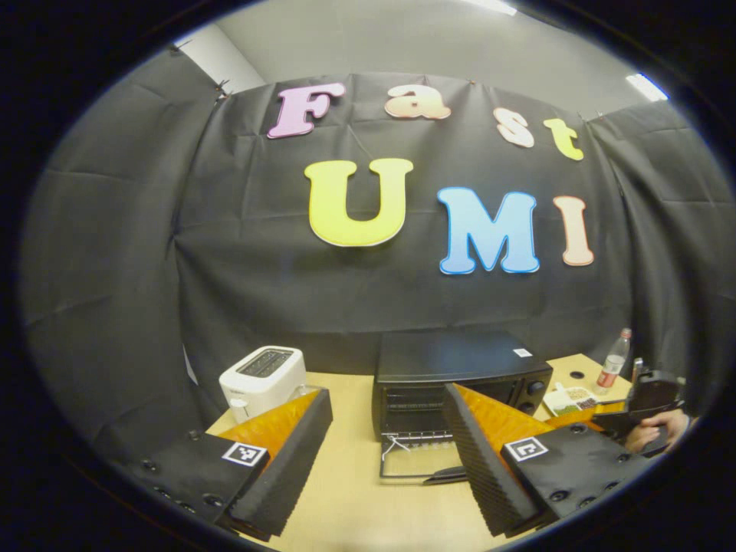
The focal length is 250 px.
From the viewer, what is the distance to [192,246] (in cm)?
70.3

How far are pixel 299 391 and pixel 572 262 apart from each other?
99.5 cm

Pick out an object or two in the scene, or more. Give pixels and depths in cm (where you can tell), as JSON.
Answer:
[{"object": "bottle", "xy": [612, 362]}, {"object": "toaster", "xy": [262, 381], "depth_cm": 39.1}, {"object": "oven", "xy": [460, 379]}, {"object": "desk", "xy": [349, 498]}]

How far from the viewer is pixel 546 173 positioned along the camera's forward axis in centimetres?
66.3

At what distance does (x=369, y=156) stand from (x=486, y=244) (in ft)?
1.595

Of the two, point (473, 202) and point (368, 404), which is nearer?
point (368, 404)

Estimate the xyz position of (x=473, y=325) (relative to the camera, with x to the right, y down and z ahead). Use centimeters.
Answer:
(33.2, 17.7, 70.8)

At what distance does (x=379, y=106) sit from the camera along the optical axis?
2.257 feet

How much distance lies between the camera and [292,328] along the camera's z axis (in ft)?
2.380

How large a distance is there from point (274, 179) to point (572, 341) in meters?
1.291

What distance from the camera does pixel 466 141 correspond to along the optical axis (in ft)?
2.231

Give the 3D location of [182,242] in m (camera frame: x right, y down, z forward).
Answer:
(-0.677, -0.142, 0.699)

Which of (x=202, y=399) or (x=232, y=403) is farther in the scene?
(x=202, y=399)

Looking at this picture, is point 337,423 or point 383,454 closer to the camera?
point 383,454

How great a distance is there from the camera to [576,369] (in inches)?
20.71

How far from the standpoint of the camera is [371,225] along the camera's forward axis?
705mm

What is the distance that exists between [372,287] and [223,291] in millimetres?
500

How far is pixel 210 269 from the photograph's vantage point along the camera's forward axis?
0.711m
